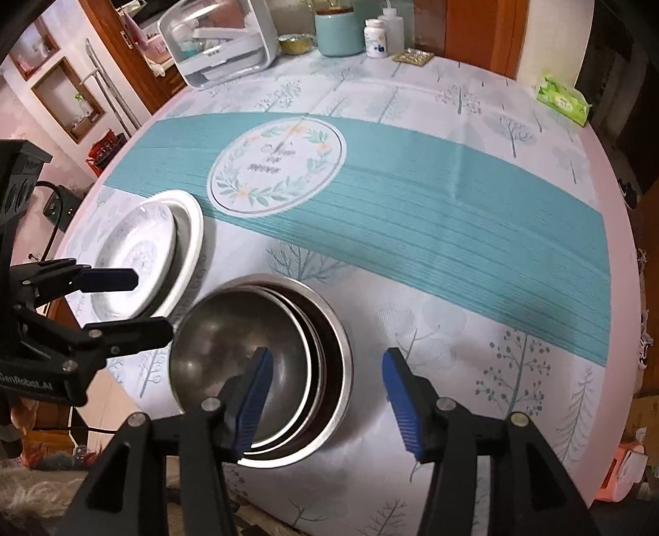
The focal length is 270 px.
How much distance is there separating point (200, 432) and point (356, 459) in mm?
174

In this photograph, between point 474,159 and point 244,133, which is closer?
point 474,159

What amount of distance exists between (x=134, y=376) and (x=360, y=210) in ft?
1.097

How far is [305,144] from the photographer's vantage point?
0.341 metres

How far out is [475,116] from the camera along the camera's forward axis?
13.00 inches

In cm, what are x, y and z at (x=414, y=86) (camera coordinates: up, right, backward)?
(33.8, 15.6, -38.4)

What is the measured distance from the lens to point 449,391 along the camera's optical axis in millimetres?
189

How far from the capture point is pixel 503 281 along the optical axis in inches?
8.65

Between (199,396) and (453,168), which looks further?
(453,168)

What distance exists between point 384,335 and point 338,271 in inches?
2.97

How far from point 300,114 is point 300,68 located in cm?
23.6

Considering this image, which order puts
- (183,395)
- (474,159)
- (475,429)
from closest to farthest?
(475,429) → (183,395) → (474,159)

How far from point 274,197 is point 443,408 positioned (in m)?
0.288

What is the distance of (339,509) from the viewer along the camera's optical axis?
6.15 inches

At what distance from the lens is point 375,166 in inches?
11.95

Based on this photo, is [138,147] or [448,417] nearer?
[448,417]

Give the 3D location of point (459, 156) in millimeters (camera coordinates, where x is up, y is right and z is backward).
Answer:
(149, 171, -294)

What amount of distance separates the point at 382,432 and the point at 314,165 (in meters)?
0.305

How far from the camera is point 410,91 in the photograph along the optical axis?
0.376 meters

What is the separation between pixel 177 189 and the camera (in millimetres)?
355

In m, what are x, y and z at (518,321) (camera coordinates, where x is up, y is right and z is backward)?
(-0.048, 0.181, -0.200)

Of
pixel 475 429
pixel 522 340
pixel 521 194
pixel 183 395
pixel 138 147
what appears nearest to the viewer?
pixel 475 429

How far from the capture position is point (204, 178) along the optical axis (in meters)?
0.350
